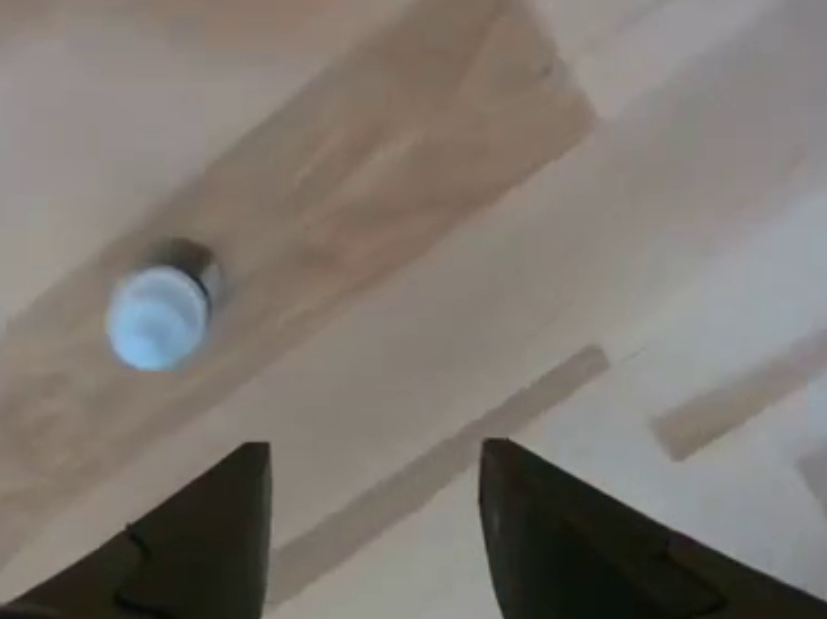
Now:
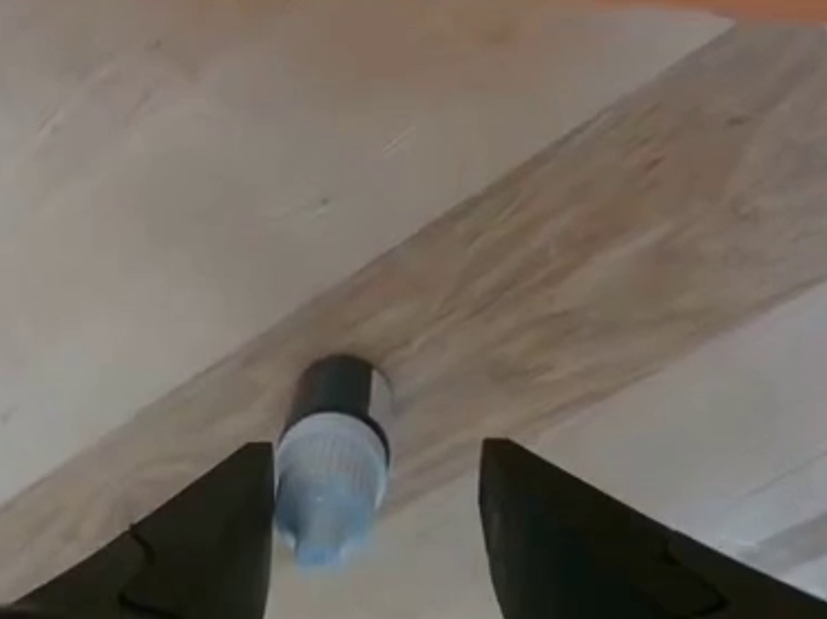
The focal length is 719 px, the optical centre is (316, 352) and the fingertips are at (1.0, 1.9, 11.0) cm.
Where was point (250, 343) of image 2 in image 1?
[106, 247]
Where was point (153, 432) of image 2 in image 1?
[31, 332]
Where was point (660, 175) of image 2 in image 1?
[407, 93]
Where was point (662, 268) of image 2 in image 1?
[421, 164]
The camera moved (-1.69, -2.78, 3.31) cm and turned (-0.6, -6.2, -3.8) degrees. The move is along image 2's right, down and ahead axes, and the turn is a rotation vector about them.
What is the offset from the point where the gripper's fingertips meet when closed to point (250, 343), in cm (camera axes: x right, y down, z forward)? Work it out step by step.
Same point in image 1: (106, 247)
Lens distortion: small
Without the rotation = (106, 247) rotated by (0.6, 6.2, 3.8) degrees = (195, 231)
Shift in y = 231 - 343 = -112 px
Pixels from centre = 231 - 352 = -121 px
Depth = (focal length * move down - pixels from centre * move ahead) / shift = (719 * (-2.78) - (-121) * 3.31) / (-112) = (-1998.82 - (-400.51)) / (-112) = -1598.31 / (-112) = 14.3 cm
Right of the camera = (x - centre x) * depth / focal length = (250 - 316) * 14.3 / 719 = -1.3 cm
Down from the camera = (y - centre y) * depth / focal length = (343 - 352) * 14.3 / 719 = -0.2 cm
Offset = (right, down, depth) - fingertips = (-1.3, -0.2, 14.3) - (1.0, 1.9, 11.0) = (-2.3, -2.1, 3.3) cm
Between the fingers? no
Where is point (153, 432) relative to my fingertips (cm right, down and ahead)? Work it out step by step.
Same point in image 1: (31, 332)
Lens distortion: small
Without the rotation = (31, 332) rotated by (0.6, 6.2, 3.8) degrees = (120, 310)
Shift in y = 310 - 432 = -122 px
Pixels from centre = 310 - 352 = -42 px
Depth = (focal length * move down - pixels from centre * move ahead) / shift = (719 * (-2.78) - (-42) * 3.31) / (-122) = (-1998.82 - (-139.02)) / (-122) = -1859.8 / (-122) = 15.2 cm
Right of the camera = (x - centre x) * depth / focal length = (153 - 316) * 15.2 / 719 = -3.4 cm
Down from the camera = (y - centre y) * depth / focal length = (432 - 352) * 15.2 / 719 = 1.7 cm
Offset = (right, down, depth) - fingertips = (-3.4, 1.7, 15.2) - (1.0, 1.9, 11.0) = (-4.4, -0.2, 4.2) cm
Between the fingers? no
